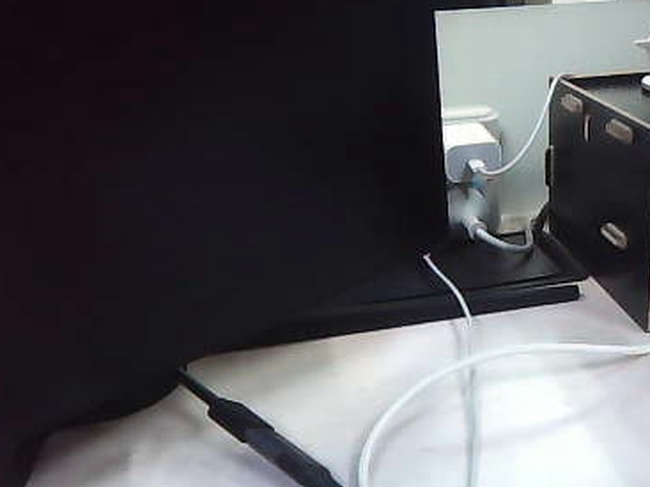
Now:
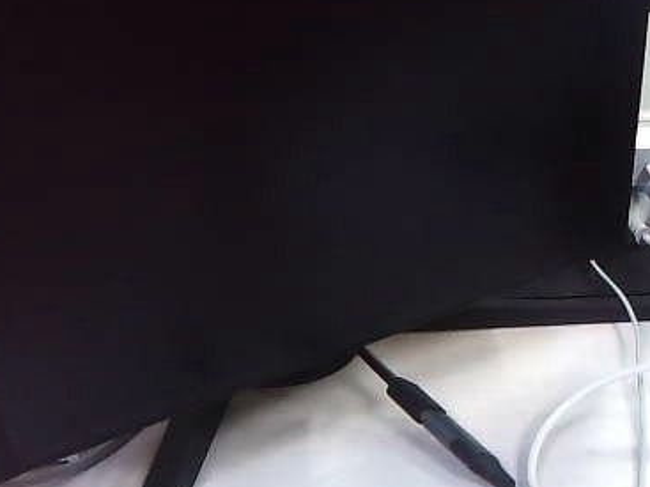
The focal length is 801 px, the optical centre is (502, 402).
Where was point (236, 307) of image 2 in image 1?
[17, 345]
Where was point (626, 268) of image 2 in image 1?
[460, 264]
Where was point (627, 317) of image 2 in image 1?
[462, 313]
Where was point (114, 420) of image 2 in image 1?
out of view
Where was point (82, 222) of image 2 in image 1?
out of view
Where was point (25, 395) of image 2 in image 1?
out of view
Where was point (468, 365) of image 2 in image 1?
[302, 377]
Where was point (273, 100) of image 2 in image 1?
[25, 126]
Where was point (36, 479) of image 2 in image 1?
out of view
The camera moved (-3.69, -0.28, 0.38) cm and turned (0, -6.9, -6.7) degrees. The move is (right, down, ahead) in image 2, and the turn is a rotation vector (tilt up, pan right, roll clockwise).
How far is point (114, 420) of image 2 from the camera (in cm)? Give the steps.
Same point in image 1: out of view, so can't triangulate
Estimated depth: about 32.2 cm
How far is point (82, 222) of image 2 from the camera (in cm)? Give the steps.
Same point in image 1: out of view, so can't triangulate
Estimated depth: about 28.1 cm
